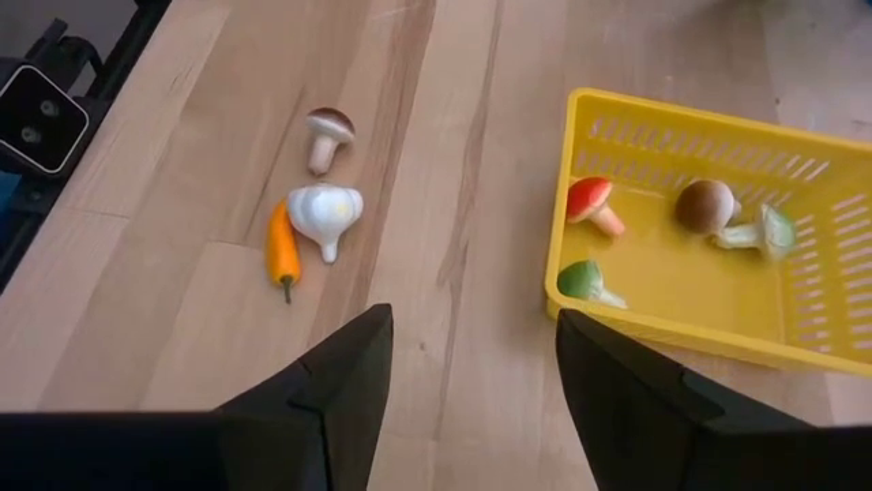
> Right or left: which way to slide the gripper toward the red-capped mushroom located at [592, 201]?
right
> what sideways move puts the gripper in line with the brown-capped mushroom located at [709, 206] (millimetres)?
right 128 mm
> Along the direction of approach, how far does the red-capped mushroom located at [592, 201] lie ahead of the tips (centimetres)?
12.4 cm
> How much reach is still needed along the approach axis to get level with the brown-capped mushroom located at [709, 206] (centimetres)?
12.5 cm
